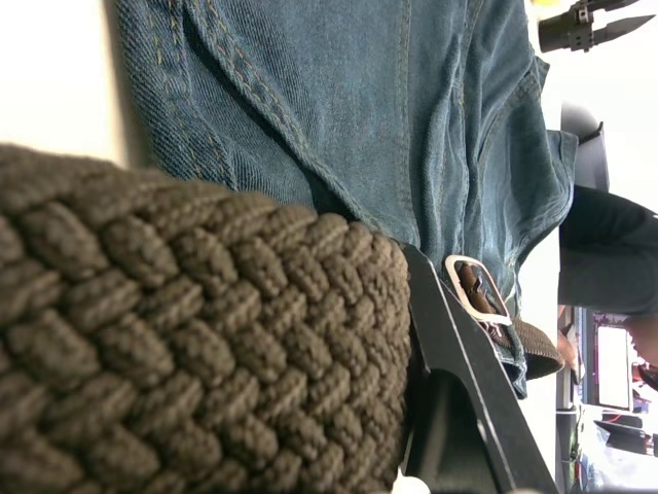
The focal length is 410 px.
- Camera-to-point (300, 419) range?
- About 5.1 cm from the camera.
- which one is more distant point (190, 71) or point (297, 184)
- Point (297, 184) is the more distant one.
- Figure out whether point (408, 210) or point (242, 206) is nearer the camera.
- Point (242, 206), by the look of it.
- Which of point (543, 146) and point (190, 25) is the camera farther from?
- My answer is point (543, 146).
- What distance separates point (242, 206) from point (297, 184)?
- About 9.4 cm.
